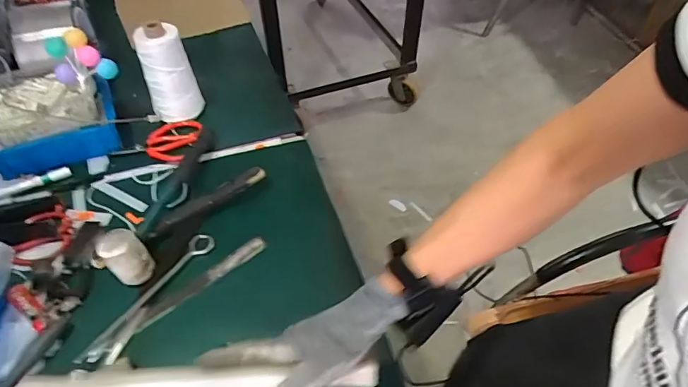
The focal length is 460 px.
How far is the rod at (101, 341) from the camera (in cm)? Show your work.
Endpoints: (80, 363), (209, 235)
True size ≈ 24.2 cm
Size in the image = √((209 − 80)² + (363 − 235)²) = 182 px
Distance = focal length × true size / size in the image = 460 × 24.2 / 182 = 61.2 cm
